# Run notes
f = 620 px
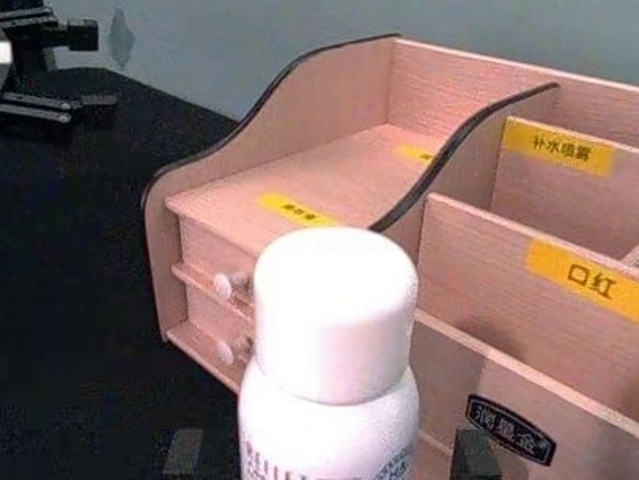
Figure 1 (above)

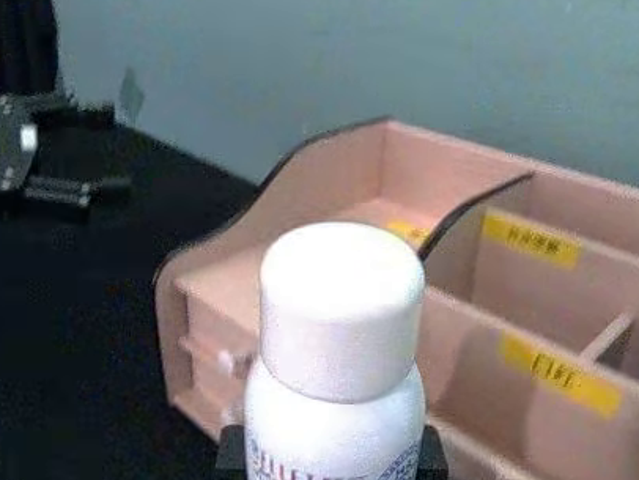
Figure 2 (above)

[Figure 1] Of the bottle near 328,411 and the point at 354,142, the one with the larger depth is the point at 354,142.
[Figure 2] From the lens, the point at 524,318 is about 0.322 m away.
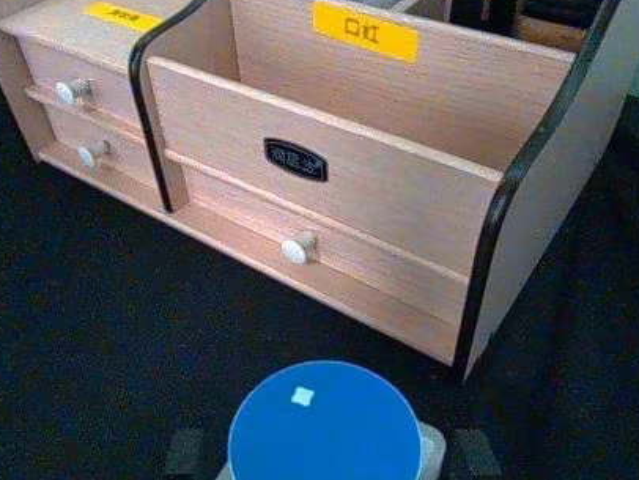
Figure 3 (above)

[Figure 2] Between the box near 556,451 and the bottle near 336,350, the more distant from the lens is the box.
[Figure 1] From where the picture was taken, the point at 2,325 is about 0.345 m away.
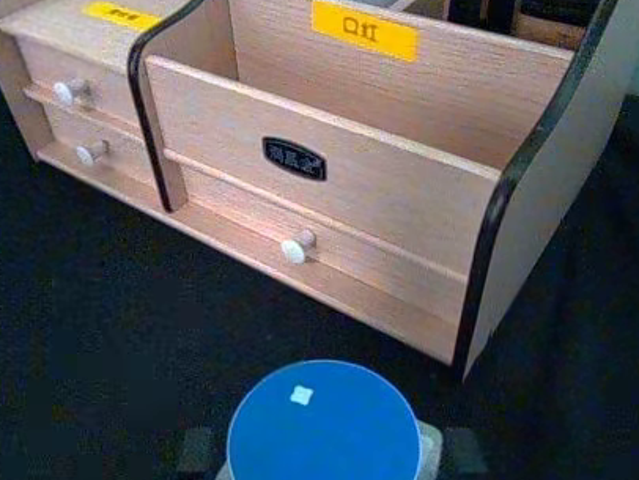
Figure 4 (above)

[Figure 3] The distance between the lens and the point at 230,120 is 0.253 m.
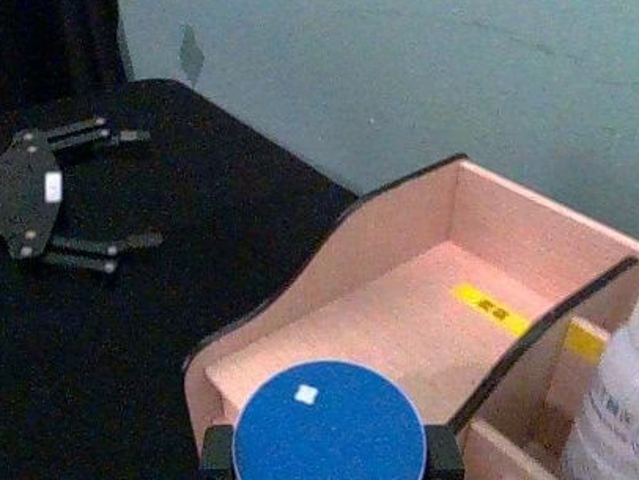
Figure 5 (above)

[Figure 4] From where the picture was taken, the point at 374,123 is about 0.285 m away.
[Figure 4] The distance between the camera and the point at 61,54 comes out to 0.300 m.
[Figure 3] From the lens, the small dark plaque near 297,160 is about 0.242 m away.
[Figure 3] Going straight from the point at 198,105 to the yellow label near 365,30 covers 0.075 m.
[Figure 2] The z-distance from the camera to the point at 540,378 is 0.254 m.
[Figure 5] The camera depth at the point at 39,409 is 0.379 m.
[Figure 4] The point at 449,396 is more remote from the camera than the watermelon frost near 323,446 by 0.092 m.
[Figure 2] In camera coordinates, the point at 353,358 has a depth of 0.114 m.
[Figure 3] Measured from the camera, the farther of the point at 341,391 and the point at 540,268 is the point at 540,268.
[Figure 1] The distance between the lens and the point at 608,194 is 0.269 m.
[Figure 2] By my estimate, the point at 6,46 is 0.890 m from the camera.
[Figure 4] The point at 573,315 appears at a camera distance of 0.266 m.
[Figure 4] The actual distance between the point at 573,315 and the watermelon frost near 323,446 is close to 0.159 m.
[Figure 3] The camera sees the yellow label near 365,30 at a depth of 0.257 m.
